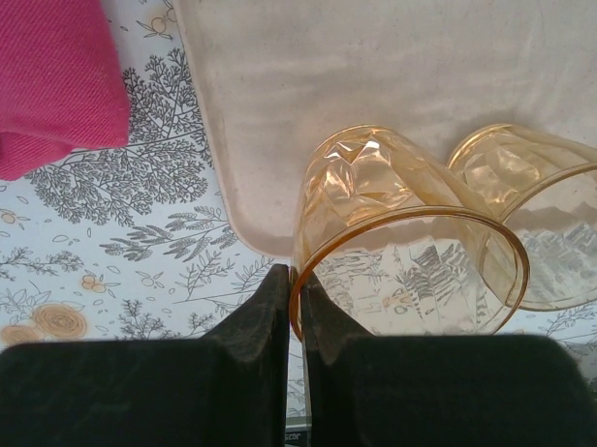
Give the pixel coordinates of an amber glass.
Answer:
[402,256]

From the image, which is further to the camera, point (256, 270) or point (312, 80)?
point (256, 270)

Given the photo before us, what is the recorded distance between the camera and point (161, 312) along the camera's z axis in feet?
0.924

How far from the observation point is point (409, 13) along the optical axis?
0.179 metres

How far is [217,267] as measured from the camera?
0.260 metres

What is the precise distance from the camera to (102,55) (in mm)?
168

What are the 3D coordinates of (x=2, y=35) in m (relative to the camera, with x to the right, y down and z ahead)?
(-0.117, -0.074, 0.147)

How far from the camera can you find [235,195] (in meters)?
0.227

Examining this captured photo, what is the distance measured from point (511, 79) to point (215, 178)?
0.168m

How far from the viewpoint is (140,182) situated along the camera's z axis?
225 mm

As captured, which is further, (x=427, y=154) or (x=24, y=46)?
(x=427, y=154)

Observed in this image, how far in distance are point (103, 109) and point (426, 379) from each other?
0.189 m

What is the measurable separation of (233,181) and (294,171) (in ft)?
0.119

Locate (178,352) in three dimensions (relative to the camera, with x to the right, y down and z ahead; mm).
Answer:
(-11, 11, 33)

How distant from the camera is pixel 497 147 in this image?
0.197 metres

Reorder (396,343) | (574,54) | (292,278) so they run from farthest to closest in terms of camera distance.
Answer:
1. (574,54)
2. (292,278)
3. (396,343)

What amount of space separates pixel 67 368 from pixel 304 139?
18.9 cm

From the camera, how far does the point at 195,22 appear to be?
0.178 m
